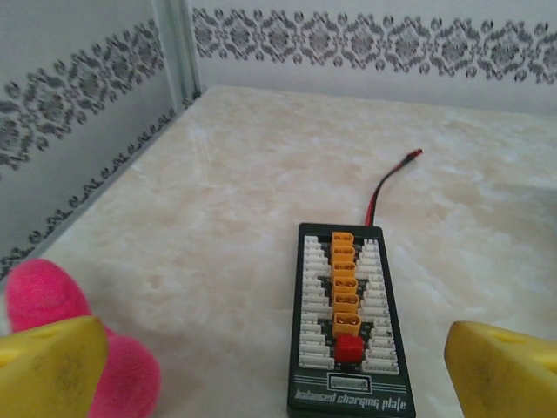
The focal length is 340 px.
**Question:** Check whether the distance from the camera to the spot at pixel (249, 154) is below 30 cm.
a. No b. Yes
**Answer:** a. No

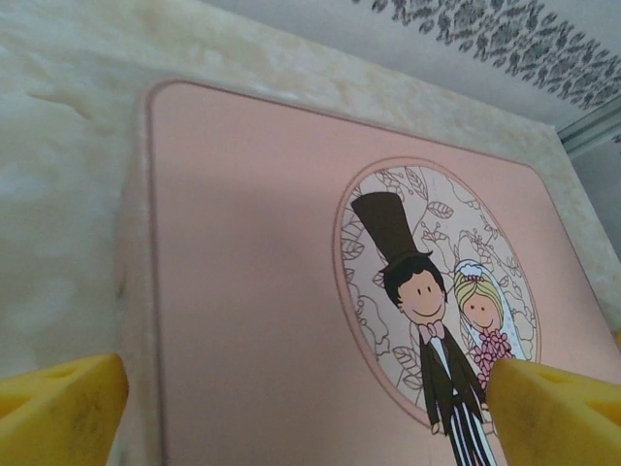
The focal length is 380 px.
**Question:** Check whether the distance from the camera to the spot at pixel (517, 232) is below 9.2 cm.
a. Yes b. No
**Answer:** b. No

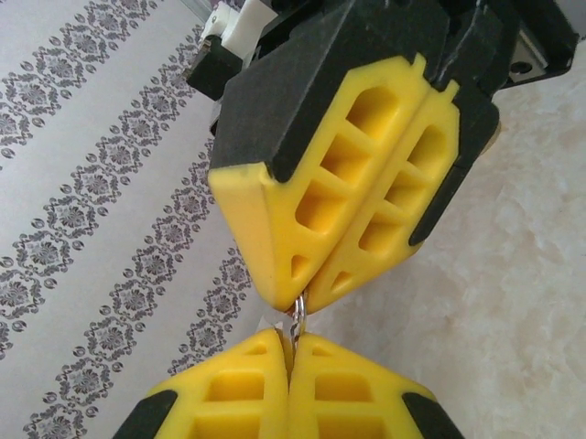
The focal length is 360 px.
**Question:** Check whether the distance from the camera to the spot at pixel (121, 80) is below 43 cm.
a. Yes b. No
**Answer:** b. No

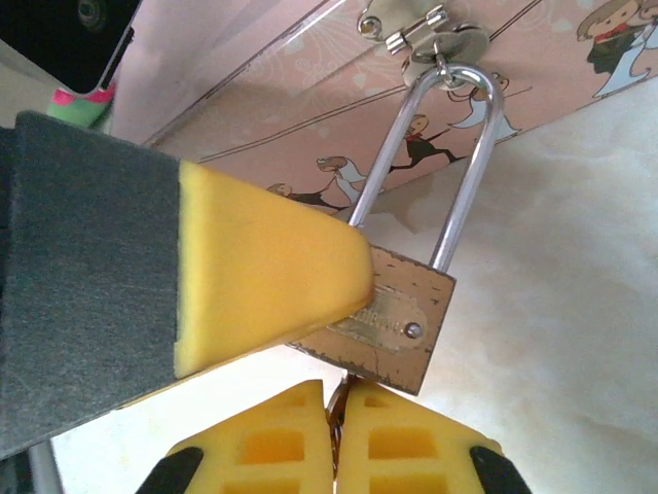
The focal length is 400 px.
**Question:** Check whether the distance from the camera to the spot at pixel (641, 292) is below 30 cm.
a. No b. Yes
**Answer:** b. Yes

